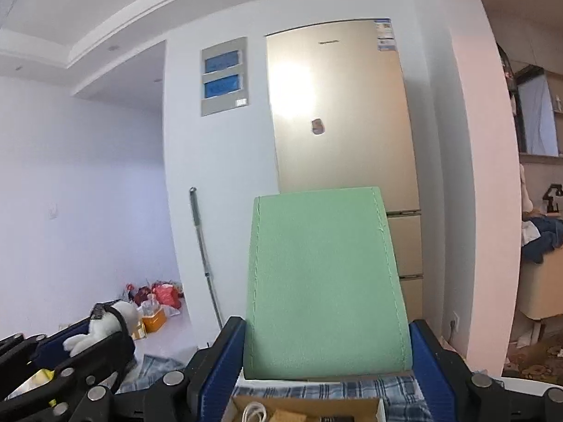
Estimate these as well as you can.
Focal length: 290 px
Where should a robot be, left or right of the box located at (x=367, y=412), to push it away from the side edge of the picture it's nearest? Right.
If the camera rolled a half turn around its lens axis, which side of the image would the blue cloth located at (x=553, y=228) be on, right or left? Left.
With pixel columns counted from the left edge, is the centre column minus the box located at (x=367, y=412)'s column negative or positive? Negative.
